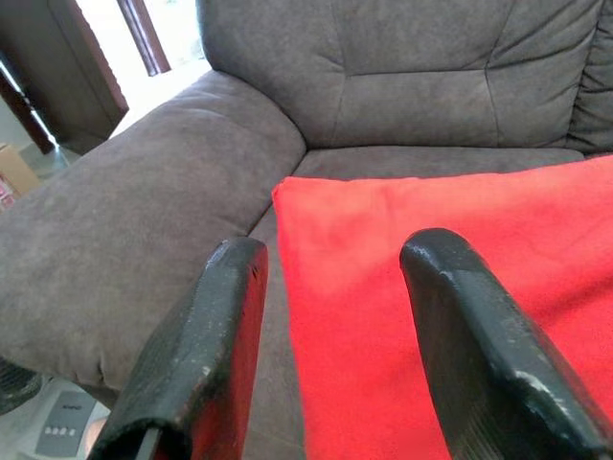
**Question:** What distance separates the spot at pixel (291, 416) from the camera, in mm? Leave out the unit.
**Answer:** 384

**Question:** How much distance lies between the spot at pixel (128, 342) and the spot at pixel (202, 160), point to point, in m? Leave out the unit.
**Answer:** 0.270

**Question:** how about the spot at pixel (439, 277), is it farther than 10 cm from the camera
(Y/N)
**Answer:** N

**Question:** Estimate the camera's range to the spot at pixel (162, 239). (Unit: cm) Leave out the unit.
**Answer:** 44.8

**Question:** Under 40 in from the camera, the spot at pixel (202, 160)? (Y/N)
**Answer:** Y

